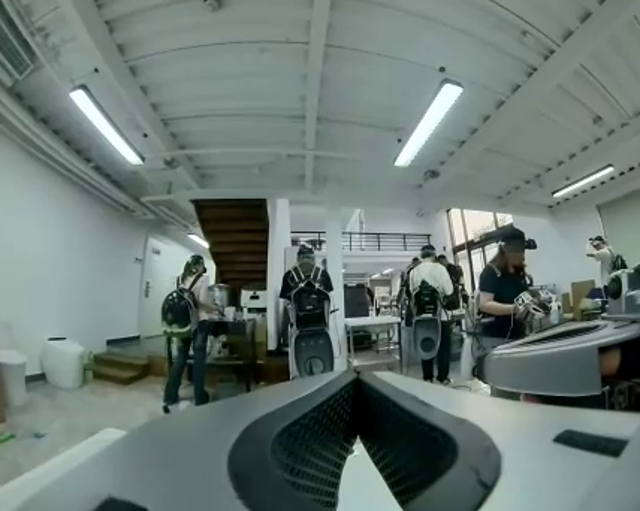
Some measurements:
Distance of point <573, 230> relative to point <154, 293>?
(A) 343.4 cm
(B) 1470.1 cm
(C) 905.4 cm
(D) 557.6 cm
(C) 905.4 cm
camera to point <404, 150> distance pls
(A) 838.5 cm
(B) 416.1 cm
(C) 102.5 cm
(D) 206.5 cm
(D) 206.5 cm
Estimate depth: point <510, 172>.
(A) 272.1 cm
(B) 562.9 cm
(A) 272.1 cm
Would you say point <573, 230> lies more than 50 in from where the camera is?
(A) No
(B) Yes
(B) Yes
